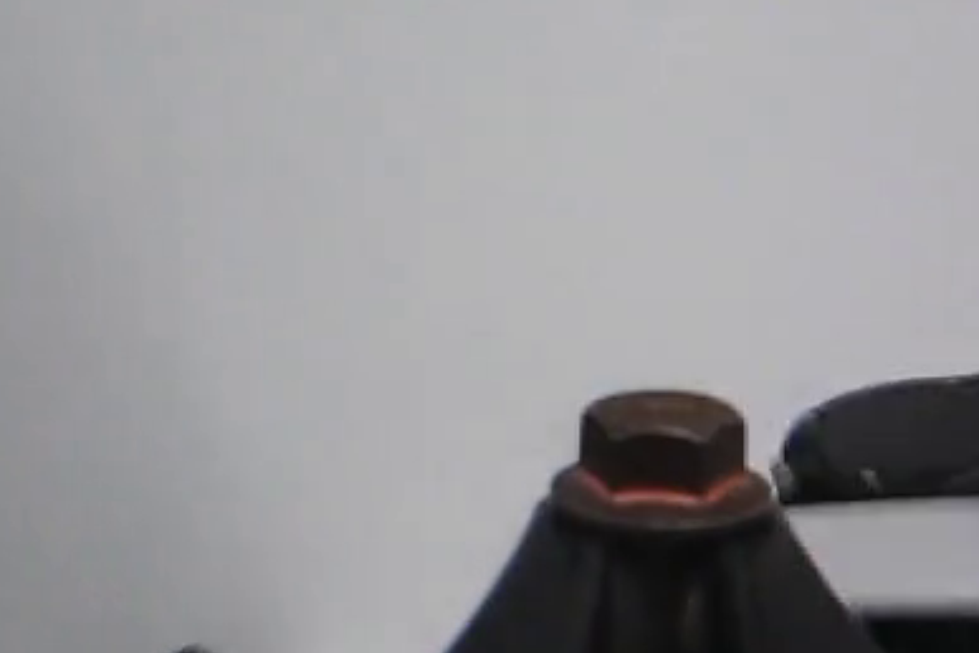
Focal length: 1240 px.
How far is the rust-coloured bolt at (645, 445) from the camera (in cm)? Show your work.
Actual size: about 1.5 cm
Opposite edges: (580, 445), (745, 445)
Size in the image = 745 - 580 = 165 px
Distance = focal length * actual size / size in the image = 1240 * 1.5 / 165 = 11.3 cm
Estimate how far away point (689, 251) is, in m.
0.643
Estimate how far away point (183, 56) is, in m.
0.753
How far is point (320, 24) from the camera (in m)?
0.715
